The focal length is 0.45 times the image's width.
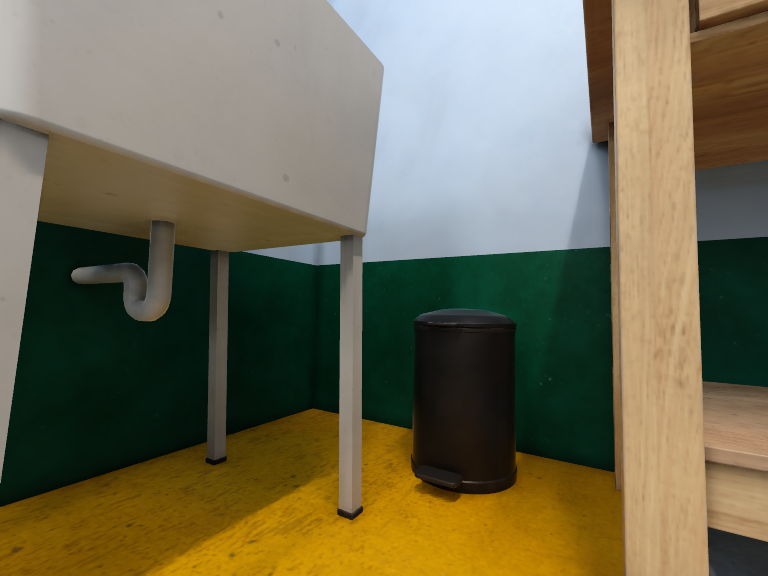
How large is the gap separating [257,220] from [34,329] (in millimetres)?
540

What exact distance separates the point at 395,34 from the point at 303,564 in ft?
5.06

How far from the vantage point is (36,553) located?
546 mm

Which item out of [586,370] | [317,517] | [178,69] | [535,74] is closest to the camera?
[178,69]

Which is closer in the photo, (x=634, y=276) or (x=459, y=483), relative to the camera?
(x=634, y=276)

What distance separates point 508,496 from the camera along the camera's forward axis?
0.75 m

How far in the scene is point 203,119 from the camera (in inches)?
15.74

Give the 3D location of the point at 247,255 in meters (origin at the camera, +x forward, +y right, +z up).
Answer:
(1.141, -0.433, 0.103)

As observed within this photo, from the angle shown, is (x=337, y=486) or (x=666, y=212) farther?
(x=337, y=486)

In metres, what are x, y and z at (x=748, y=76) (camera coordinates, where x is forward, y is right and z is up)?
(0.467, 0.473, 0.275)

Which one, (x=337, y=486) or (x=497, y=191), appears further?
(x=497, y=191)

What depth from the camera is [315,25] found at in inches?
21.30

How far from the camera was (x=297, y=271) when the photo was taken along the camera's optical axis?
1.33m

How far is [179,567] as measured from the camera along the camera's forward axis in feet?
1.72

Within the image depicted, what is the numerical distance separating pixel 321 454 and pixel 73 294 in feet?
2.22

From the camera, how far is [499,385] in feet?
2.56

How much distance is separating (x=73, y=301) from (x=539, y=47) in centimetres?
134.9

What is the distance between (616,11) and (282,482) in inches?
38.39

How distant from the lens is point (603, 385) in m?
0.90

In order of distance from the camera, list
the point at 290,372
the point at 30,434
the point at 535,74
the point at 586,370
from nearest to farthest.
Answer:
the point at 30,434, the point at 586,370, the point at 535,74, the point at 290,372

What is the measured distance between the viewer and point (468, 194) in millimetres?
1117

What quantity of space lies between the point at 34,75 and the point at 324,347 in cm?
116.2

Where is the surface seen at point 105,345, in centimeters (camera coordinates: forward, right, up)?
(81.2, -62.9, -13.0)
